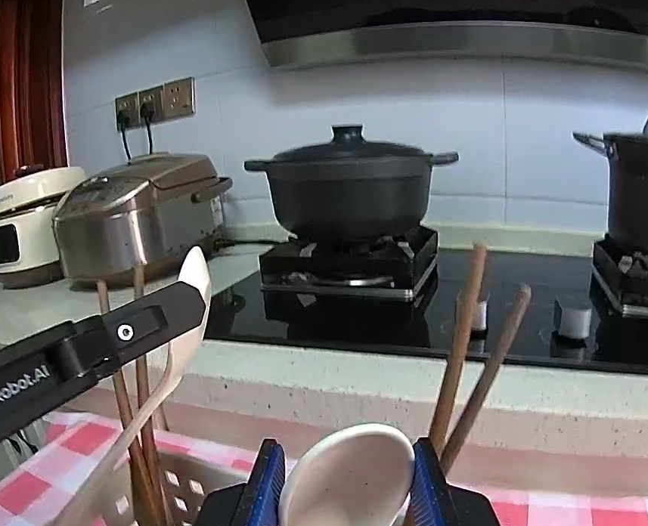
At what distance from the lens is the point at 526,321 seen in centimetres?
46.6

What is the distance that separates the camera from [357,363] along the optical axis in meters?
0.410

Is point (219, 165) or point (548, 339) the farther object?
point (219, 165)

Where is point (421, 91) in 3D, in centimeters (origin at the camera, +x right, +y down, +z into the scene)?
(18.2, -33.7, 85.2)

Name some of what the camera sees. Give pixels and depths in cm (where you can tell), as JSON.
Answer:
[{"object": "rice cooker", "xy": [140, 219], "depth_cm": 73.6}, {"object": "white ceramic spoon", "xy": [344, 521], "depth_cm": 10.6}, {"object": "black hob", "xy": [533, 310]}]

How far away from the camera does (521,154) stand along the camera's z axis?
81.3 cm

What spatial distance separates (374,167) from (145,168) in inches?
17.19

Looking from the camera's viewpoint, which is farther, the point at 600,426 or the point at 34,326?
the point at 34,326

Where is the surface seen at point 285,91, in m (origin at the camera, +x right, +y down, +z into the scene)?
(-0.083, -0.368, 0.948)

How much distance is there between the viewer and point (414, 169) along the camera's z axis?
1.914ft

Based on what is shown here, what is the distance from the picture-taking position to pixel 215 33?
970 mm

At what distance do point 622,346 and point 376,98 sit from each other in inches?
26.32

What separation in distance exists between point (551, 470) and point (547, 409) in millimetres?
66

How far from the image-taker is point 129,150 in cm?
112.5

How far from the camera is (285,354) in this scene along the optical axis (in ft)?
1.438

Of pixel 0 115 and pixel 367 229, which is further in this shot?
pixel 0 115

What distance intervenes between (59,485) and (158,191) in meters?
0.503

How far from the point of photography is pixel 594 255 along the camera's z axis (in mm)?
625
